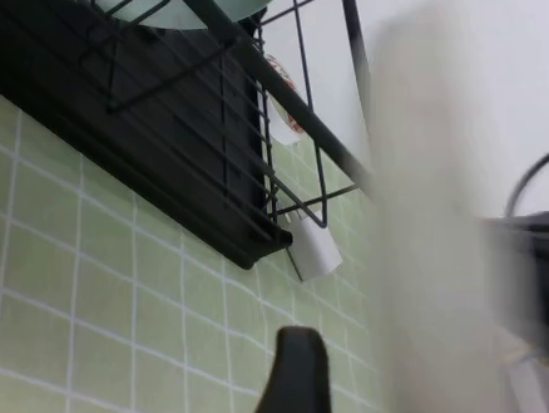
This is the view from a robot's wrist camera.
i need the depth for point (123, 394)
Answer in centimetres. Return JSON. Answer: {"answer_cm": 44.0}
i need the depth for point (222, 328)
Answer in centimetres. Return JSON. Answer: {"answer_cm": 56.5}
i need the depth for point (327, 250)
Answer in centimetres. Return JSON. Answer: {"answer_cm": 71.2}
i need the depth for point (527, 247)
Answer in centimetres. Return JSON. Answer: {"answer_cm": 31.9}
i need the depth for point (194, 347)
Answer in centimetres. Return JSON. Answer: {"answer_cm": 52.4}
